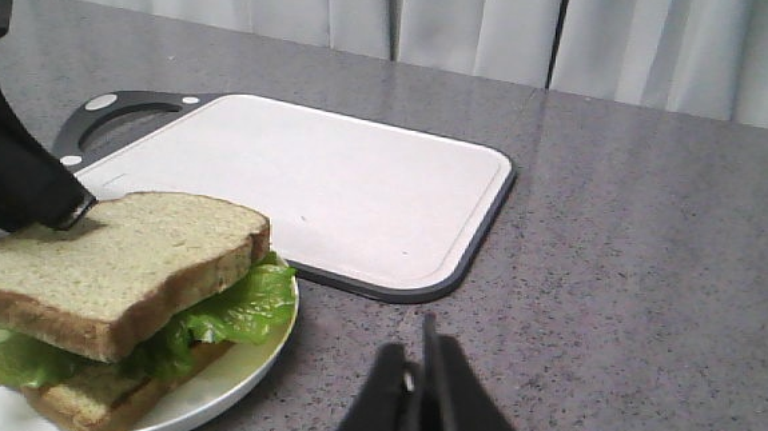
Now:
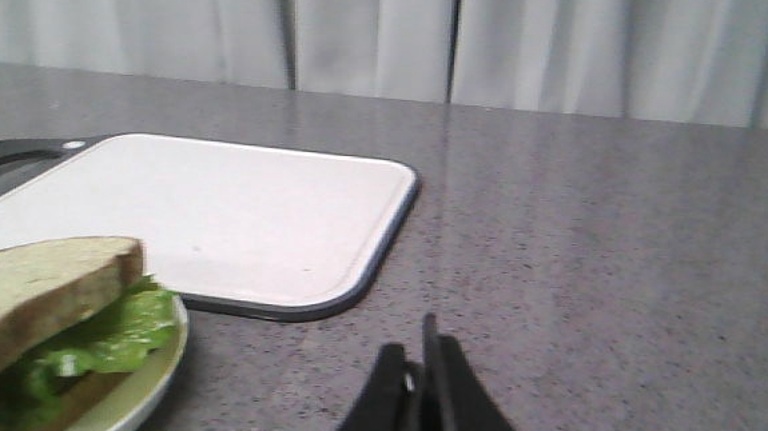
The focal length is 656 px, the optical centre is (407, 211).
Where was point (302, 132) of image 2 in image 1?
[402, 107]
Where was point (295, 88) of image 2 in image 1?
[395, 60]
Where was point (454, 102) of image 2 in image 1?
[553, 88]
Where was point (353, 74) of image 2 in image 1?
[454, 50]
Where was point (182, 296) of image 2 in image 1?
[293, 266]
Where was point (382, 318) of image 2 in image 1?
[475, 310]
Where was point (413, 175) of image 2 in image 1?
[509, 164]
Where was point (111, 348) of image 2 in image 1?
[238, 318]
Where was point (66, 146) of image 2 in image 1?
[183, 101]
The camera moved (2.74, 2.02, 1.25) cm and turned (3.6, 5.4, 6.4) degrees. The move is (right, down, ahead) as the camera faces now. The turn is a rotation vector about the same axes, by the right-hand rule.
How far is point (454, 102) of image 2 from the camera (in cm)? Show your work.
Match in image 1: (553, 88)
Lens distortion: small
With the camera's turn undone = (553, 88) rotated by (-3.6, -5.4, -6.4) degrees = (476, 120)
Shift in x = 476 − 454 = 22 px
Pixels from centre = 476 − 407 = 69 px
Depth = (focal length × move right − pixels from centre × move ahead) ÷ shift = (656 × 2.74 − 69 × 1.25) ÷ 22 = (1797.44 − 86.25) ÷ 22 = 1711.19 ÷ 22 = 77.8 cm
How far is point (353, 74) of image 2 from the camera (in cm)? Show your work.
Match in image 1: (454, 50)
Lens distortion: small
With the camera's turn undone = (454, 50) rotated by (-3.6, -5.4, -6.4) degrees = (376, 92)
Shift in x = 376 − 353 = 23 px
Pixels from centre = 376 − 407 = -31 px
Depth = (focal length × move right − pixels from centre × move ahead) ÷ shift = (656 × 2.74 − (-31) × 1.25) ÷ 23 = (1797.44 − (-38.75)) ÷ 23 = 1836.19 ÷ 23 = 79.8 cm
